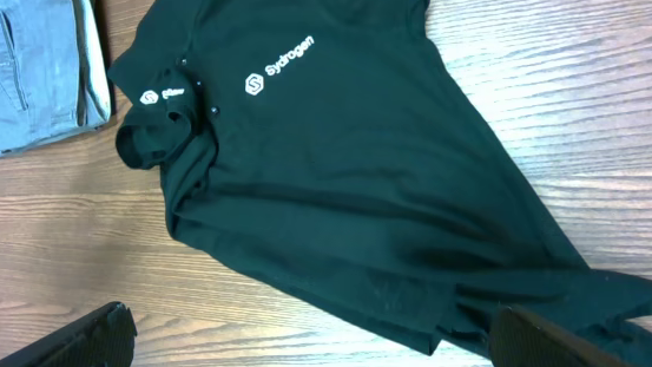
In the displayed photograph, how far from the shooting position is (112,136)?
502 millimetres

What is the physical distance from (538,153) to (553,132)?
0.074ft

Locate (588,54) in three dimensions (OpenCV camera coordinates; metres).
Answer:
(0.232, -0.114, 0.345)

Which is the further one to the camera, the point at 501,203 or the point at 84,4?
the point at 84,4

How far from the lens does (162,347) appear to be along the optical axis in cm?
48.3

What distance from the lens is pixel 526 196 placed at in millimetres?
357

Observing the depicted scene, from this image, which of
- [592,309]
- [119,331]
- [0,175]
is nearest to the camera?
[119,331]

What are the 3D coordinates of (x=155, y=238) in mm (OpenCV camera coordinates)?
(-221, 71, 484)

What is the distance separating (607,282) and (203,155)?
413mm

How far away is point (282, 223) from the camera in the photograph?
41.2 cm

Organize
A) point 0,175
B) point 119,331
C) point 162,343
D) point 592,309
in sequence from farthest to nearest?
point 0,175, point 162,343, point 592,309, point 119,331

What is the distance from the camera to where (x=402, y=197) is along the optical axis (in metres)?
0.389

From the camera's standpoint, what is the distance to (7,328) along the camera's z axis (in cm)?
56.8

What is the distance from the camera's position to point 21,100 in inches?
19.10

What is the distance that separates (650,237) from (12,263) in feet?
2.606

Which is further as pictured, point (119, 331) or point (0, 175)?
point (0, 175)

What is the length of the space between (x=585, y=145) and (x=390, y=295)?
223 mm

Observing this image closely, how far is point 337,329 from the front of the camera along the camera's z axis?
1.359 ft

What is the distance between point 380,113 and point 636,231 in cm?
24.7

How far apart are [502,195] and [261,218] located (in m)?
0.244

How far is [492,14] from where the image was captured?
0.367 metres

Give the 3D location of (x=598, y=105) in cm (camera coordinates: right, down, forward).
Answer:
(23.9, -6.9, 34.3)

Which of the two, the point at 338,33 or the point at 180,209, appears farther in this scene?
the point at 180,209
